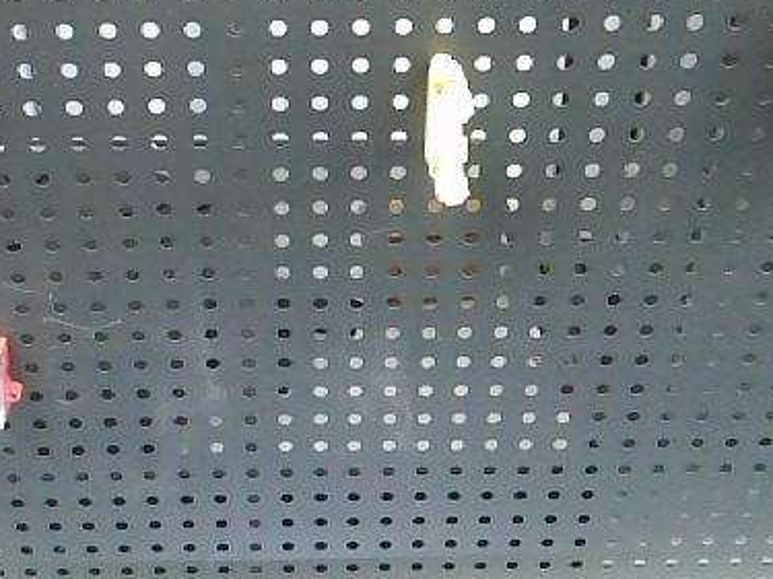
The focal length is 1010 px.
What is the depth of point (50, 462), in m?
0.473
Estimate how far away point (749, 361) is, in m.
0.454
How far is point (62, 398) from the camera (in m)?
0.456
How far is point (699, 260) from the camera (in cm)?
43.2
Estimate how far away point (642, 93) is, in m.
0.397
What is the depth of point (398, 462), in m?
0.474
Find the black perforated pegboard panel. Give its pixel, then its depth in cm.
(149, 141), 40.0 cm
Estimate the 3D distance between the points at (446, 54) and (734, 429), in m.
0.236
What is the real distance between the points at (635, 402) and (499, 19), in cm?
19.8
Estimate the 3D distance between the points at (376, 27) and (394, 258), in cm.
10.3
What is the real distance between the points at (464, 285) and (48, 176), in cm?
17.8
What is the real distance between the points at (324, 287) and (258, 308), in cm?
3.0
